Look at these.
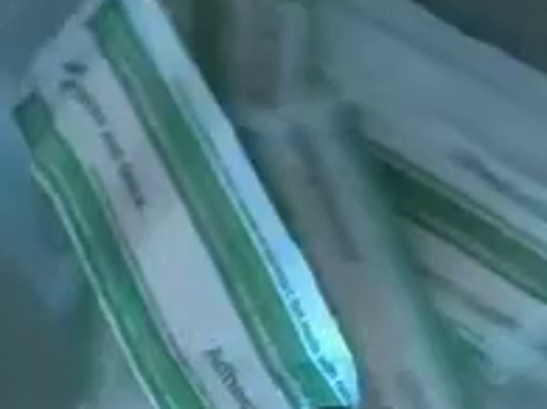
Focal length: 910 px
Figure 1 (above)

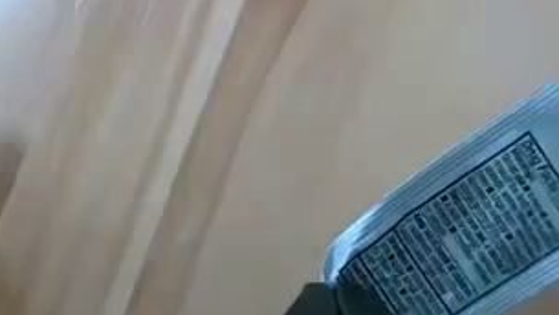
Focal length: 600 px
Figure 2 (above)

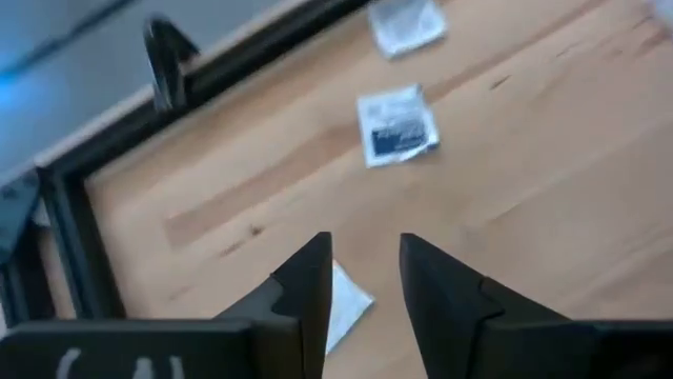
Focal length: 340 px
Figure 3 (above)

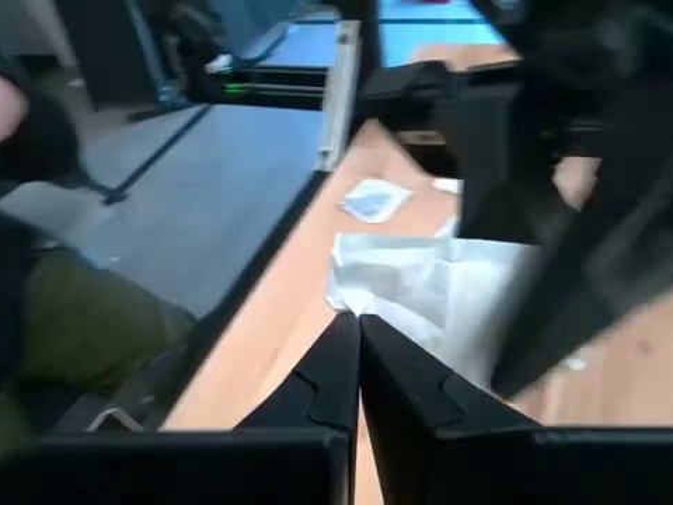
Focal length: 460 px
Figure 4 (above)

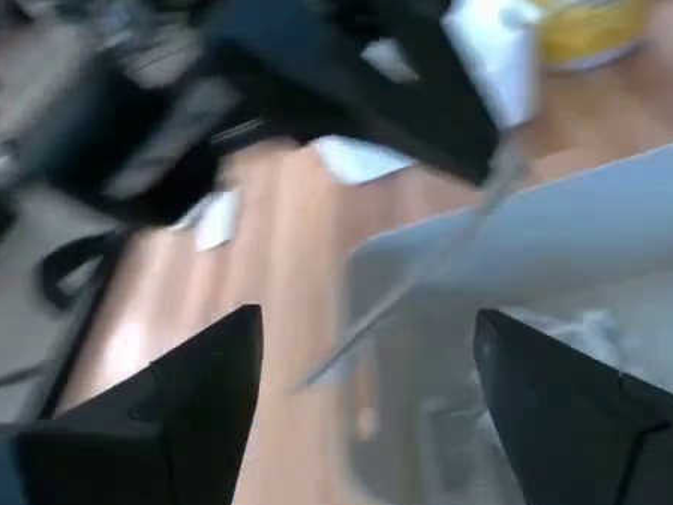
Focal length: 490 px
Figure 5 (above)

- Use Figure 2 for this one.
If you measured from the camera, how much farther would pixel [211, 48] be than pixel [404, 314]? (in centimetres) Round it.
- Around 4 cm, I think.
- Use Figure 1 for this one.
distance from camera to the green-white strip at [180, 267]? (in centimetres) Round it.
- It's roughly 13 cm from the lens.
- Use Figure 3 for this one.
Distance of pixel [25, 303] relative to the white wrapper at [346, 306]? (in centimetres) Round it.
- Best guess: 23 cm.
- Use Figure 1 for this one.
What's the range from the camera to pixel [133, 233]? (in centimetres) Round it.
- The depth is 13 cm.
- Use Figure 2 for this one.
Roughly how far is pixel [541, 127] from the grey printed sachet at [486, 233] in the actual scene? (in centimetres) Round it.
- The distance is about 2 cm.
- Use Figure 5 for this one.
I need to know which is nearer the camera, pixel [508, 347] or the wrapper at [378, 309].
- Pixel [508, 347] sits closer.
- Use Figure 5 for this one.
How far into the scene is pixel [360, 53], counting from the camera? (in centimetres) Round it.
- Around 12 cm.
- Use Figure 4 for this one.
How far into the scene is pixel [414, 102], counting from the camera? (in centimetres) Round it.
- It's roughly 17 cm from the lens.
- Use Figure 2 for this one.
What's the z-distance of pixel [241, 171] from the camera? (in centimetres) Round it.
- Approximately 13 cm.
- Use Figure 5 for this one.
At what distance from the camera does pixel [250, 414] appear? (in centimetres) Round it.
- It's 10 cm away.
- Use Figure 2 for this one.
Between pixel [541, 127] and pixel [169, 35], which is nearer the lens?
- The nearer one is pixel [541, 127].
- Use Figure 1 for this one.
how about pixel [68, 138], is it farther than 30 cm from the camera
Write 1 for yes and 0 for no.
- 0
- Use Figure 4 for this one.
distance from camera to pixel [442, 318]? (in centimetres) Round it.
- Approximately 13 cm.
